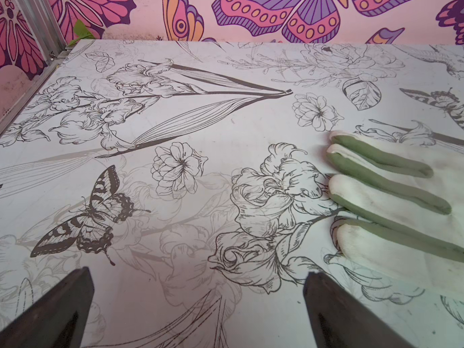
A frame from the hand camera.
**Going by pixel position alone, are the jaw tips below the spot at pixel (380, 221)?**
Yes.

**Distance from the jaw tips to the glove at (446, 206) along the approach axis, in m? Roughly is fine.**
The glove at (446, 206): 0.08m.

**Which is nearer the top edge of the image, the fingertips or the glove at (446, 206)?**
The glove at (446, 206) is closer to the top edge than the fingertips.

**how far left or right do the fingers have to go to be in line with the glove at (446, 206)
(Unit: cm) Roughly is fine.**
Just about 19cm to the right.

